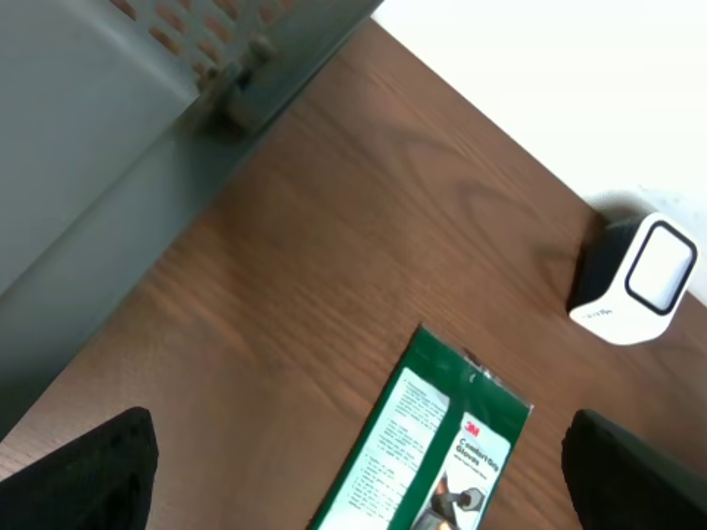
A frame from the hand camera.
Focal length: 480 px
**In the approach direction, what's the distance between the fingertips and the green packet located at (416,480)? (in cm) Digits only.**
20.4

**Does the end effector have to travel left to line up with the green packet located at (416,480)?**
no

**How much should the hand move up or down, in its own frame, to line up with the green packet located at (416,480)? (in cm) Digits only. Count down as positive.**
25.9

